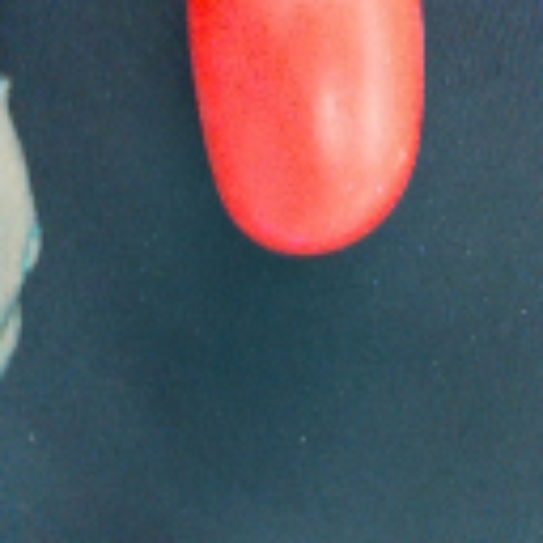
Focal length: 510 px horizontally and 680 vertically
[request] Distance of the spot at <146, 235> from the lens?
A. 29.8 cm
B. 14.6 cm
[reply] B. 14.6 cm
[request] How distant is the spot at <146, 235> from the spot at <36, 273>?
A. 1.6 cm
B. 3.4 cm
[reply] B. 3.4 cm
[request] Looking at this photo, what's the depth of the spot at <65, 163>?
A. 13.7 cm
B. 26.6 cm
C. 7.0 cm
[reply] A. 13.7 cm
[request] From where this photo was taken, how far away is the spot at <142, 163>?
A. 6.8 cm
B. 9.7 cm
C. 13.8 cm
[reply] C. 13.8 cm
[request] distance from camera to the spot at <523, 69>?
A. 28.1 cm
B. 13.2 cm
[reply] B. 13.2 cm
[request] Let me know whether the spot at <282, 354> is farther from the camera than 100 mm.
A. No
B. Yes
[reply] B. Yes
